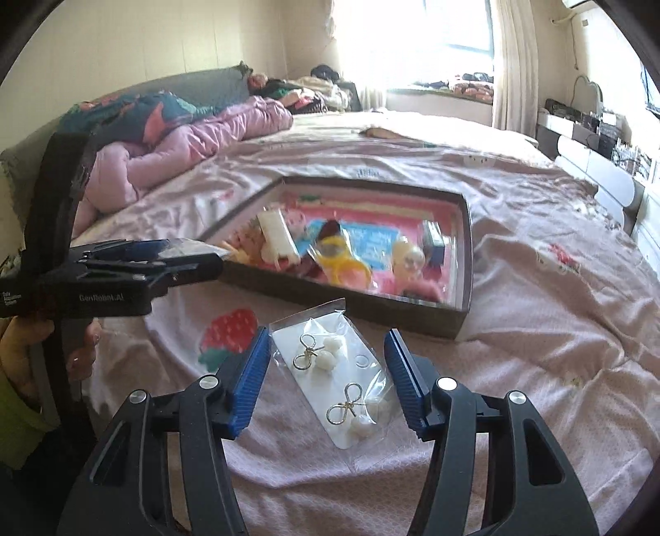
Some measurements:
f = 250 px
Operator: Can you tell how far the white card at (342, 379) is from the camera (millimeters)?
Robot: 99 mm, roughly.
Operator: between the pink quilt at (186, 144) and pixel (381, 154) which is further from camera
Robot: Farther: the pink quilt at (186, 144)
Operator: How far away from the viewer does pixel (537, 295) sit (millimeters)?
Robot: Close to 198 mm.
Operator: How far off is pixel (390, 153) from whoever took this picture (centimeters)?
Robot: 58.3 cm or so.
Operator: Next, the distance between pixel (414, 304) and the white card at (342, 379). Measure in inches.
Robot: The distance is about 3.9 in.
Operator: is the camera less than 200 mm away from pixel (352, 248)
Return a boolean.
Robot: False
